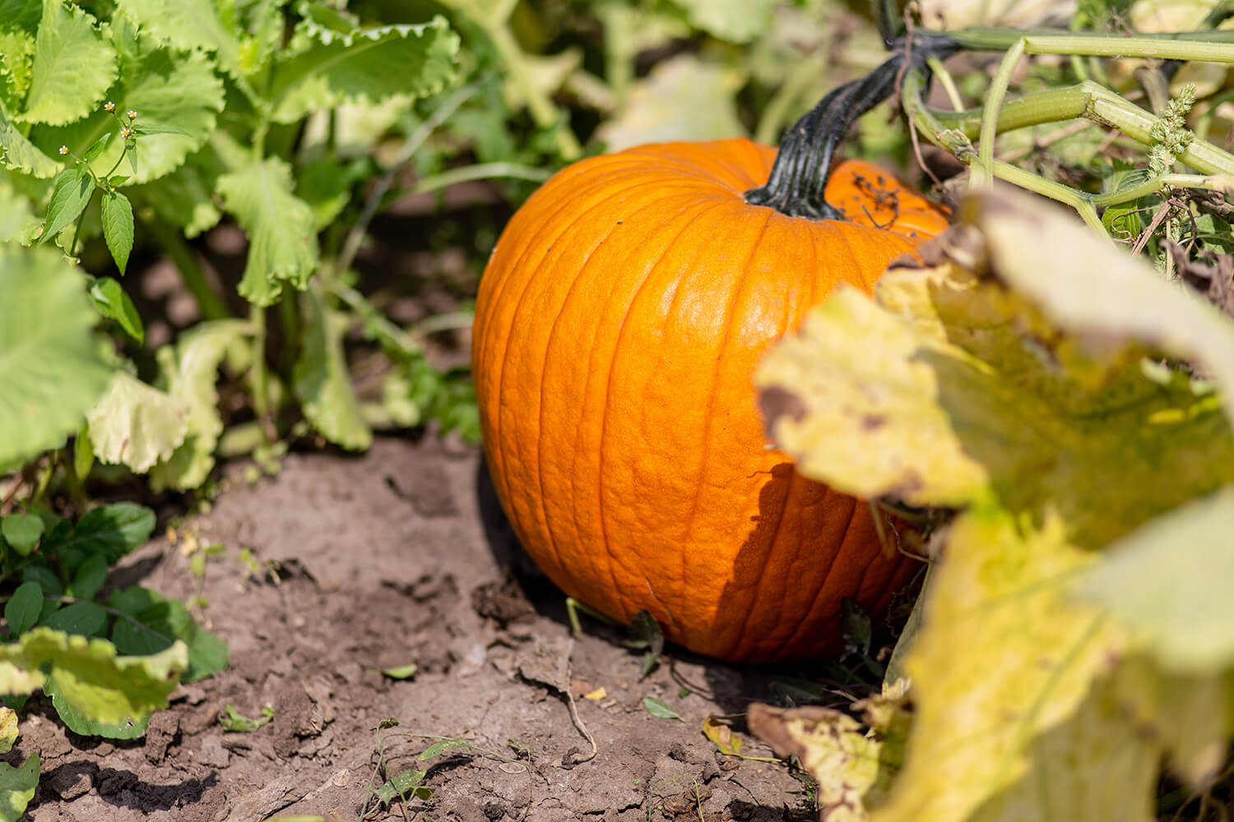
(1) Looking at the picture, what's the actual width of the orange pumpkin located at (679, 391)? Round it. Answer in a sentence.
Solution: My estimate is 26cm.
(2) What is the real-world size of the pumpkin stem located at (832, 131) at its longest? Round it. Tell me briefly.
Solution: 13cm, roughly.
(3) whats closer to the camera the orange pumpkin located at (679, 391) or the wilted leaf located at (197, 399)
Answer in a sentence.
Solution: The orange pumpkin is closer.
